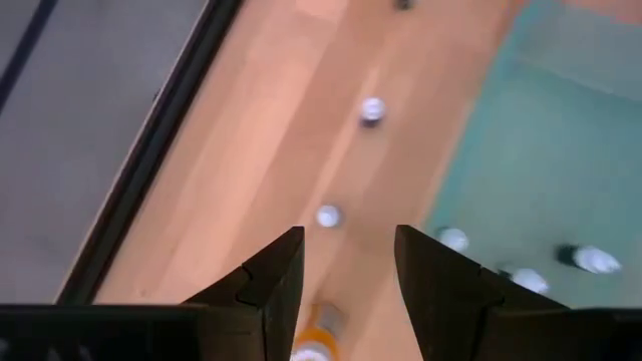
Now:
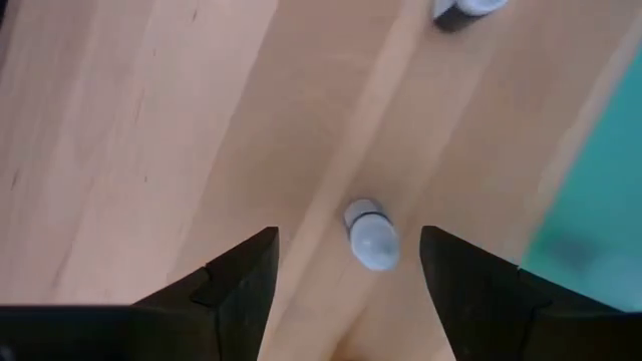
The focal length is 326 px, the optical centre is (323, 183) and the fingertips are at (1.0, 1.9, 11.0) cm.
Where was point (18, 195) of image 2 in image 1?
[168, 204]
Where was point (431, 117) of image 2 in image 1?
[364, 165]
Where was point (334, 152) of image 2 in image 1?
[316, 181]
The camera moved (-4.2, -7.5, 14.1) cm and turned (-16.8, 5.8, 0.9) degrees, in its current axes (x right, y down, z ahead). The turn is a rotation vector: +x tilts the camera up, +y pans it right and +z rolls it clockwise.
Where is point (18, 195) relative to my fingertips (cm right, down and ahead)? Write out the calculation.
In image 1: (168, 204)
Lens distortion: small
Corrected for the turn = (168, 204) rotated by (16.8, -5.8, -0.9) degrees = (120, 108)
Parallax in x = 120 - 18 = 102 px
Pixels from centre = 120 - 323 = -203 px
Depth = (focal length * move right - pixels from centre * move ahead) / parallax = (326 * (-4.2) - (-203) * 14.1) / 102 = (-1369.2 - (-2862.3)) / 102 = 1493.1 / 102 = 14.6 cm
Right of the camera: about -13.9 cm
Down from the camera: about 0.5 cm
From the fingertips = (right, down, depth) - fingertips = (-13.9, 0.5, 14.6) - (1.0, 1.9, 11.0) = (-14.9, -1.4, 3.6) cm
Would the fingertips close on that exact spot? no
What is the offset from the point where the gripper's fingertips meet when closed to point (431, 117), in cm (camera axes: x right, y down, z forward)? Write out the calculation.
In image 1: (364, 165)
Lens distortion: small
Corrected for the turn = (364, 165) rotated by (16.8, -5.8, -0.9) degrees = (331, 65)
Parallax in x = 331 - 431 = -100 px
Pixels from centre = 331 - 323 = 8 px
Depth = (focal length * move right - pixels from centre * move ahead) / parallax = (326 * (-4.2) - 8 * 14.1) / (-100) = (-1369.2 - 112.8) / (-100) = -1482 / (-100) = 14.8 cm
Right of the camera = (x - centre x) * depth / focal length = (431 - 323) * 14.8 / 326 = 4.9 cm
Down from the camera = (y - centre y) * depth / focal length = (117 - 183) * 14.8 / 326 = -3.0 cm
From the fingertips = (right, down, depth) - fingertips = (4.9, -3.0, 14.8) - (1.0, 1.9, 11.0) = (3.9, -4.9, 3.8) cm
Would the fingertips close on that exact spot? no
